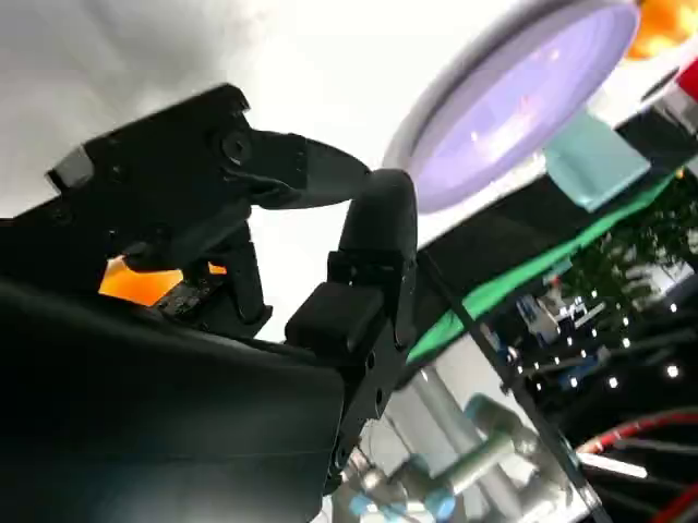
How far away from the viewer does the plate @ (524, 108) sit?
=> 13.8 inches
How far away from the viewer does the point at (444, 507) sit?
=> 44.2 inches
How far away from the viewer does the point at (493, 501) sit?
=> 63.4 inches
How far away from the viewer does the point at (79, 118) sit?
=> 5.6 inches
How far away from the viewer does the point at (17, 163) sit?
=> 5.7 inches
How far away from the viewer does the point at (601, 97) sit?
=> 19.4 inches
